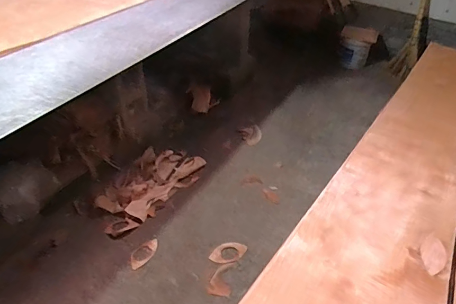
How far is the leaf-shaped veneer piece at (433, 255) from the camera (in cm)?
127.9
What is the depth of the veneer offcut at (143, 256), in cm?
169.3
